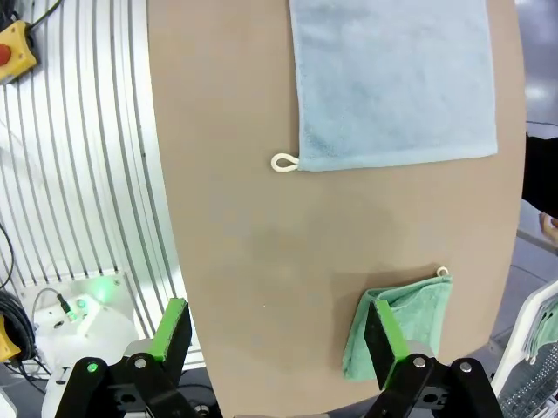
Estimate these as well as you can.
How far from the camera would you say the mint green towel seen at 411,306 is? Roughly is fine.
430mm
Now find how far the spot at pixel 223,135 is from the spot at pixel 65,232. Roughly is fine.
336mm
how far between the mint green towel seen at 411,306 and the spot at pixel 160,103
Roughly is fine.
429mm
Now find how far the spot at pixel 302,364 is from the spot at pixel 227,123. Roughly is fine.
360mm
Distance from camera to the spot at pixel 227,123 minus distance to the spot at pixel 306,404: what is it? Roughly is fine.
-155mm
